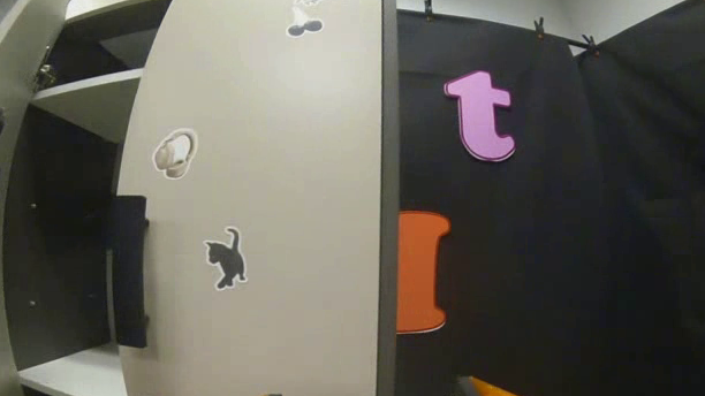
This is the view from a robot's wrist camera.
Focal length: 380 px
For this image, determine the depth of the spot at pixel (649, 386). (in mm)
Its depth is about 561 millimeters.
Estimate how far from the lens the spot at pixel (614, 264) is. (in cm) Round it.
It's 76 centimeters away.
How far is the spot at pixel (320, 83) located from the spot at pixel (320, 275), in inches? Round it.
About 8 inches apart.
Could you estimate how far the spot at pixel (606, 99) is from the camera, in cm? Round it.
Close to 84 centimeters.
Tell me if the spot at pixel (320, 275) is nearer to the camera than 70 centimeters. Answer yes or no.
Yes
